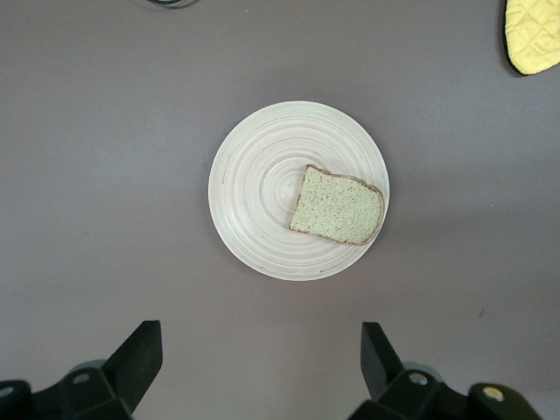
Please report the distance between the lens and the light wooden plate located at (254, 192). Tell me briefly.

The distance from the camera to the light wooden plate located at (254, 192) is 59.7 centimeters.

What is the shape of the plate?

The plate is round.

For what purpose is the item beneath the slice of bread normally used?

It is normally used for holding or serving food.

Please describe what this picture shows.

The picture shows a slice of bread on a pale round plate on a grey surface, with black gripper parts at the bottom edge and a yellow quilted item in the upper right corner.

